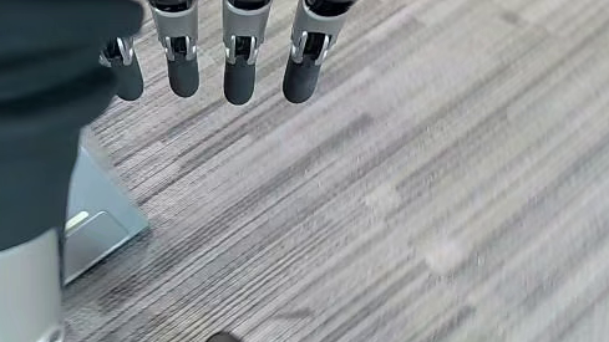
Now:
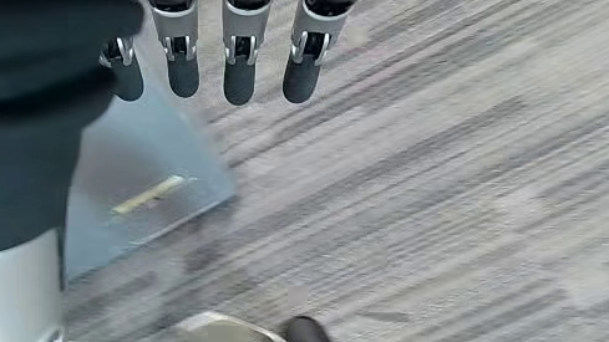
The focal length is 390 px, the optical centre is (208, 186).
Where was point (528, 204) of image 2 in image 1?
[388, 196]
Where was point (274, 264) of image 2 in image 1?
[191, 286]
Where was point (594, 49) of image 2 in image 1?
[416, 69]
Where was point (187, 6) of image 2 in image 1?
on the gripper
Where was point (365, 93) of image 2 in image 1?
[251, 124]
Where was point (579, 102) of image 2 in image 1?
[411, 111]
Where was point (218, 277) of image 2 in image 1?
[139, 311]
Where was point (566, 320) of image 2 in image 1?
[432, 286]
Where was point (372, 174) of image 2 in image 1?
[265, 191]
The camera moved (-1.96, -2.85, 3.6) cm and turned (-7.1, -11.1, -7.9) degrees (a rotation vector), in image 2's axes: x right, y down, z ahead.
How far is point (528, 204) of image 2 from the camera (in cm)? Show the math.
Same point in image 1: (388, 196)
Lens distortion: small
With the camera's turn undone = (388, 196) rotated by (7.1, 11.1, 7.9) degrees = (490, 179)
Disparity in x = 490 - 528 = -38 px
Pixels from centre = 490 - 208 = 282 px
Depth = (focal length * move right - pixels from centre * move ahead) / disparity = (390 * (-1.96) - 282 * 3.6) / (-38) = (-764.4 - 1015.2) / (-38) = -1779.6 / (-38) = 46.8 cm
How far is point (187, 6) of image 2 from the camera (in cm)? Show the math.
Same point in image 1: it moves with the camera, so can't triangulate
Estimated depth ~ 14.4 cm
